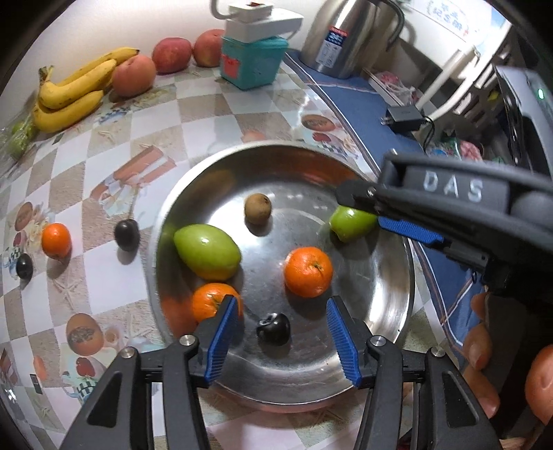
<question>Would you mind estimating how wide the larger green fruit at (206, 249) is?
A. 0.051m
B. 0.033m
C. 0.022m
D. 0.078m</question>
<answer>A.</answer>
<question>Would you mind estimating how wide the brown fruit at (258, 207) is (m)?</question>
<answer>0.023m.</answer>
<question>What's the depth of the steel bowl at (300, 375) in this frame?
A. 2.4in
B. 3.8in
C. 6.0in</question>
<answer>C.</answer>
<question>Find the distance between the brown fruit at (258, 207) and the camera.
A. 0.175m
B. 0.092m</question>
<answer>A.</answer>
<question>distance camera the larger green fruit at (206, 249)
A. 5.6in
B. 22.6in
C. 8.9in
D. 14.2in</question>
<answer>A.</answer>
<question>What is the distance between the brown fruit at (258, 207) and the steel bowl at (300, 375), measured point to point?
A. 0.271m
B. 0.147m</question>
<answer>B.</answer>
